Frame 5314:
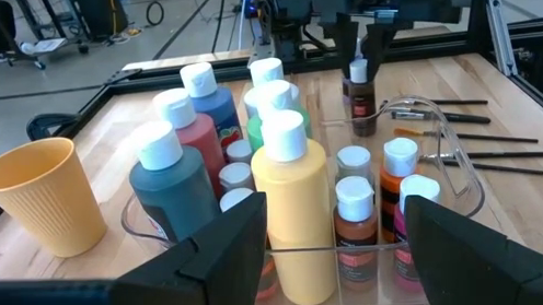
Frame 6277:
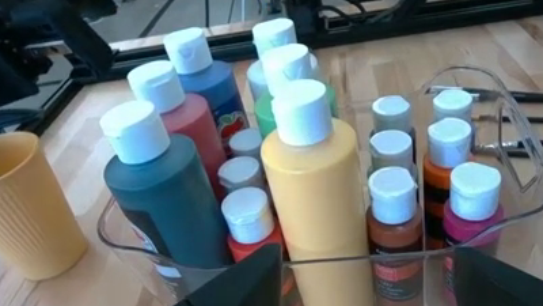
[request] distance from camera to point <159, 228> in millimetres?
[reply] 239mm
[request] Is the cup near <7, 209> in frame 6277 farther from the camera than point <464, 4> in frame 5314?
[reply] nope
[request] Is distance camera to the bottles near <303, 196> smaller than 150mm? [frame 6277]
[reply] nope
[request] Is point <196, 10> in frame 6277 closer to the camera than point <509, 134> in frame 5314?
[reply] nope
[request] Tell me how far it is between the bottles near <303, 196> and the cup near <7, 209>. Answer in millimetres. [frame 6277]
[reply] 240mm
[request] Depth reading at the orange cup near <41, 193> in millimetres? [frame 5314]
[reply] 332mm
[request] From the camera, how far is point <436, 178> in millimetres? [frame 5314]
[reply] 387mm
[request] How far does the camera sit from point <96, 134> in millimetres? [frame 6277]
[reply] 599mm
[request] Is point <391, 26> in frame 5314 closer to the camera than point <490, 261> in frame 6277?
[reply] nope
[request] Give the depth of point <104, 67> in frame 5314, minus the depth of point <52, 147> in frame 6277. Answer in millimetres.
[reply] 2846mm
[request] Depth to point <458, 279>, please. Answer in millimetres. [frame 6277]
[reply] 96mm
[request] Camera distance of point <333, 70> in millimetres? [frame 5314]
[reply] 674mm
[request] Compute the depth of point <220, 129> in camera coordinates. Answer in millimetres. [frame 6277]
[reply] 319mm
